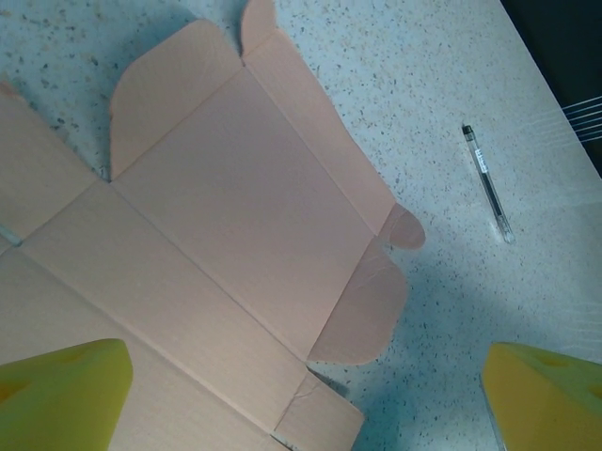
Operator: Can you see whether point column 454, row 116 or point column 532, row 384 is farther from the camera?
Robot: point column 454, row 116
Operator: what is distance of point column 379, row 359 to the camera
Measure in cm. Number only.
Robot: 25.5
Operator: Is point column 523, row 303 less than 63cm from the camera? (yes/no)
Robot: Yes
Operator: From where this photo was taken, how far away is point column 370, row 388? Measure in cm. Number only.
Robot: 24.6
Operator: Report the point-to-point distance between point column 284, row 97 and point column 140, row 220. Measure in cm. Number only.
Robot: 11.5
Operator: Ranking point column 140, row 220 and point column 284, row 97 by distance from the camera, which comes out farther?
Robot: point column 284, row 97
